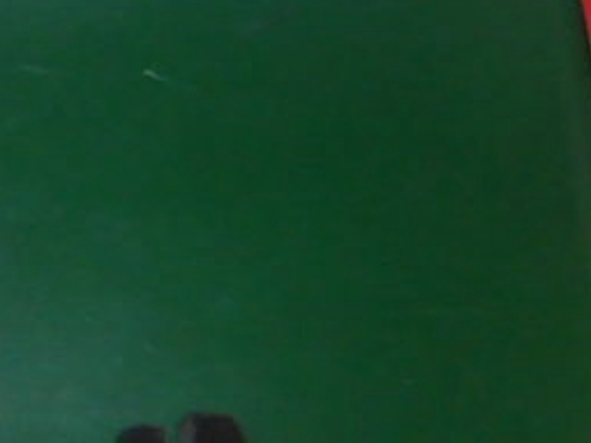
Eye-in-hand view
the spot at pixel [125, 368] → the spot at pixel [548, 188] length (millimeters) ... 111
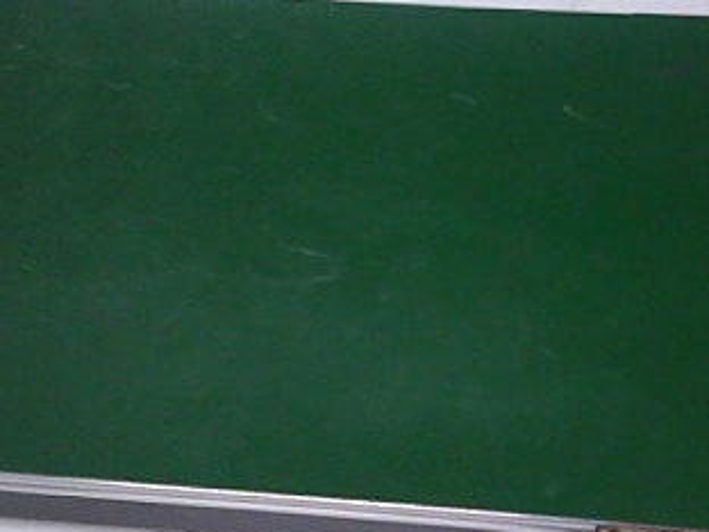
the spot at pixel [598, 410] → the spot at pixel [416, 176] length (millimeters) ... 84
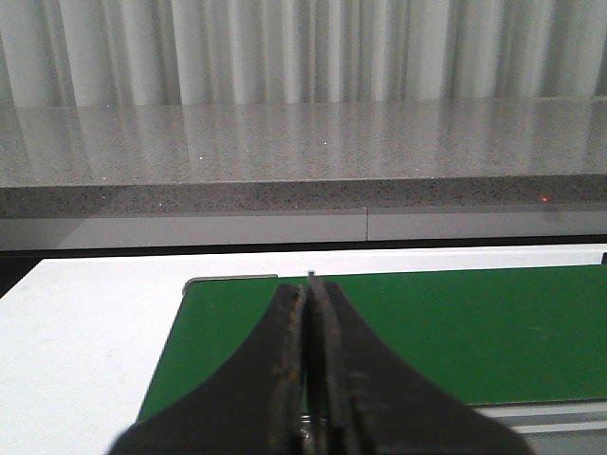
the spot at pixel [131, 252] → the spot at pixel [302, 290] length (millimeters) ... 536
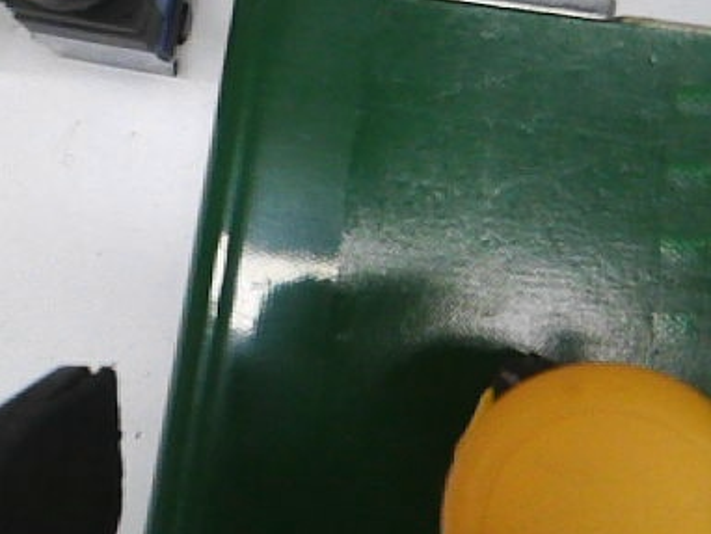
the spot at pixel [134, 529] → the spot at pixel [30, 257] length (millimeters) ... 77
